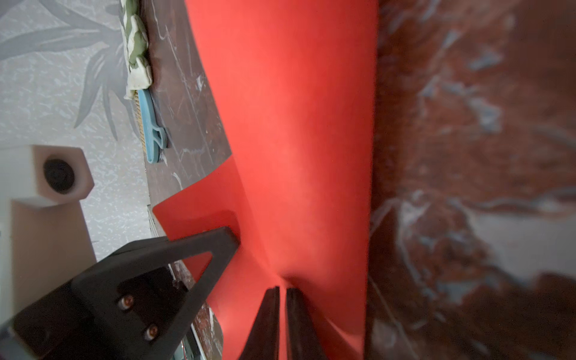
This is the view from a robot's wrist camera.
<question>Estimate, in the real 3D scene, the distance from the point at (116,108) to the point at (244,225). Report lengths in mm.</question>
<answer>520 mm</answer>
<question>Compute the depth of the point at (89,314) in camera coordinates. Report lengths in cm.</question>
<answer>10.3 cm</answer>
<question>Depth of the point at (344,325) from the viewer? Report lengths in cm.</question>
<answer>7.7 cm</answer>
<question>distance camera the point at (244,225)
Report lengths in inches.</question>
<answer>4.8 in</answer>
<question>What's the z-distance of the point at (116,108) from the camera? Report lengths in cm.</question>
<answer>46.0 cm</answer>
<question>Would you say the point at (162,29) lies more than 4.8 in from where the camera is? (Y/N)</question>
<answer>Y</answer>
